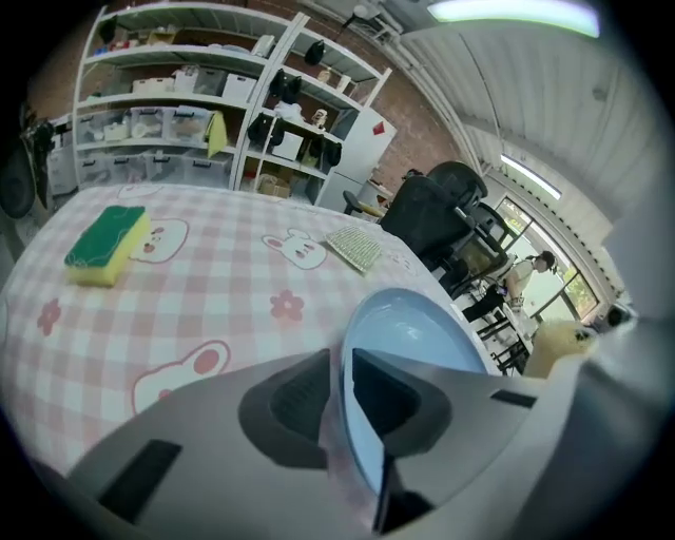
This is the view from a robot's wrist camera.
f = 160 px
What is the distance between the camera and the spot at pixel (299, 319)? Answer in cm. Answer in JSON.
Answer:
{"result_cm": 14.9}
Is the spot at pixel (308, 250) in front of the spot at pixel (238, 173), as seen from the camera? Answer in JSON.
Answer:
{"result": true}
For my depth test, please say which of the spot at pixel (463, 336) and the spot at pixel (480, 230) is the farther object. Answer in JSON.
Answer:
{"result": "spot at pixel (480, 230)"}
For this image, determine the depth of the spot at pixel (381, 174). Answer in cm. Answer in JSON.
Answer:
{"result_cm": 250.0}
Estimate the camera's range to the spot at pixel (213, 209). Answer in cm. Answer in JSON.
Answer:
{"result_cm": 19.3}
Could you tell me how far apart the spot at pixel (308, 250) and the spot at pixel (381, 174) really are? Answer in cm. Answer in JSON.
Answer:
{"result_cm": 294.8}
